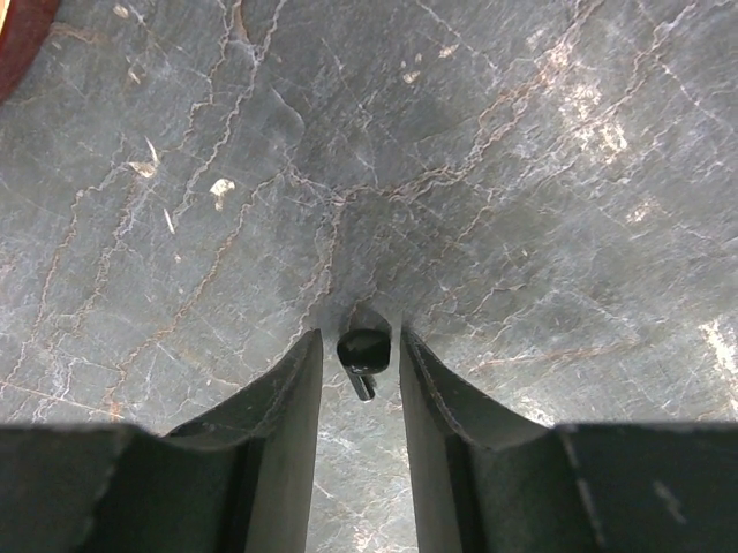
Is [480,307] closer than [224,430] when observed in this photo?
No

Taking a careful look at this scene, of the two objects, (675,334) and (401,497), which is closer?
(675,334)

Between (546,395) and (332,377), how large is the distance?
75 millimetres

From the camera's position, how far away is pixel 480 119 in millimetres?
116

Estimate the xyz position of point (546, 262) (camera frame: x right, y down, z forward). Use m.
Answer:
(0.052, -0.004, 0.131)

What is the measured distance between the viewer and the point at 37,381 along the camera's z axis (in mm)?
193

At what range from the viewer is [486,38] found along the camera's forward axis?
4.23 inches

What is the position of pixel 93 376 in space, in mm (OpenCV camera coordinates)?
(-113, 41, 185)

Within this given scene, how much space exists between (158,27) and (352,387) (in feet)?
0.417

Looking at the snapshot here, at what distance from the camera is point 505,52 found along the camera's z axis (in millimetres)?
108

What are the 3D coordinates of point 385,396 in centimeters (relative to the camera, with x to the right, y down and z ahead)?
(0.7, 4.4, 16.5)

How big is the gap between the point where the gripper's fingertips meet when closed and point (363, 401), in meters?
0.027

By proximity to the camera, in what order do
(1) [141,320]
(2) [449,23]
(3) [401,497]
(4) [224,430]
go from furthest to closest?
(3) [401,497] > (1) [141,320] > (2) [449,23] > (4) [224,430]

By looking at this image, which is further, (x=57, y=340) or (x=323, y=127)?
(x=57, y=340)

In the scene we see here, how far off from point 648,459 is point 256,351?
14.6 cm

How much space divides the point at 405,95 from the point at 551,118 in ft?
0.123

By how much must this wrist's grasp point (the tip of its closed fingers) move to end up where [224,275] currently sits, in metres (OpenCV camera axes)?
(-0.046, -0.021, 0.002)

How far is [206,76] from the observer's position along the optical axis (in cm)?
12.2

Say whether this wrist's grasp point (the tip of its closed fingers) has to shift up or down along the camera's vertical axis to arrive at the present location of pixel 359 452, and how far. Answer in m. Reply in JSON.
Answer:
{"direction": "down", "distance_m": 0.050}

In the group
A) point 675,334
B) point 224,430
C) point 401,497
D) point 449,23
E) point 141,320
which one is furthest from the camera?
point 401,497

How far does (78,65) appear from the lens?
126mm

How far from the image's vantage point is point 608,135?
11.3 centimetres

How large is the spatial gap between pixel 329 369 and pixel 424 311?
0.043 meters

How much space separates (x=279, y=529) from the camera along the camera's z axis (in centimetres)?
7.2

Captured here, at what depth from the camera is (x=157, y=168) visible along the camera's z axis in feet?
0.450

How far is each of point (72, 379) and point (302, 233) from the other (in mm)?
129

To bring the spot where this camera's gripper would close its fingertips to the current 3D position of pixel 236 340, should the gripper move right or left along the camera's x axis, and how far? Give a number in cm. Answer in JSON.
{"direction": "left", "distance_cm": 4.5}
